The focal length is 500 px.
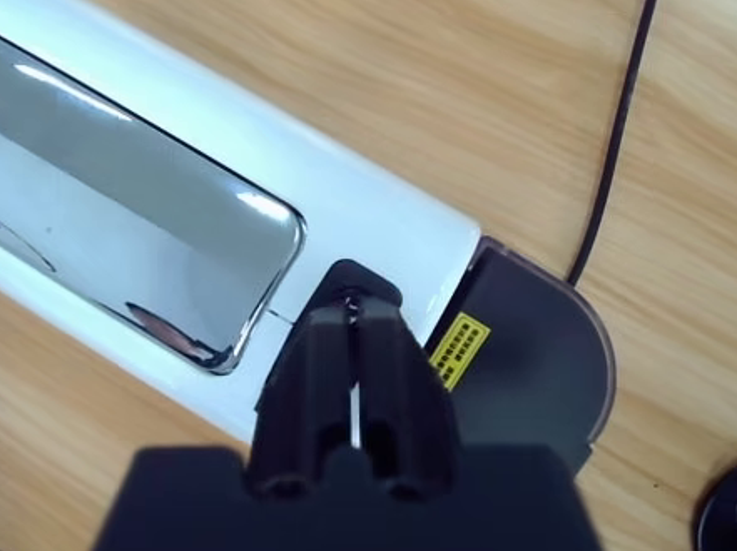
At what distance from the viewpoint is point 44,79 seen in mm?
139

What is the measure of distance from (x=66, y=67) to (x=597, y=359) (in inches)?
7.38

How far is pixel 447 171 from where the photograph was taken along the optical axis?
0.350m

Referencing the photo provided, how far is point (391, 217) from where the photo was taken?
13.7 cm

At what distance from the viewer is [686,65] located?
33.9 cm

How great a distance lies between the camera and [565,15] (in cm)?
34.7

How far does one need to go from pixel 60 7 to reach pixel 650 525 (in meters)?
0.420

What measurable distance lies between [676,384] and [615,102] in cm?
19.0

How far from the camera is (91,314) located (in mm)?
139

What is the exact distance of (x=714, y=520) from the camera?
1.051 ft

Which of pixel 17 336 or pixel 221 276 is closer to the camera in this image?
pixel 221 276

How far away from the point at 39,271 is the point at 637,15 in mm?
374

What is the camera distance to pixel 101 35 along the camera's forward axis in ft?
0.492

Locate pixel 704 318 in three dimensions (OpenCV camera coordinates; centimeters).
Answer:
(22.0, 2.8, 33.2)

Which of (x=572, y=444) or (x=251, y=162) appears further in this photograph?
(x=572, y=444)

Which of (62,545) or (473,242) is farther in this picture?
(62,545)

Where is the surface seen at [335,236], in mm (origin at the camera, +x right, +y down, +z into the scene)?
(-9, -10, 131)
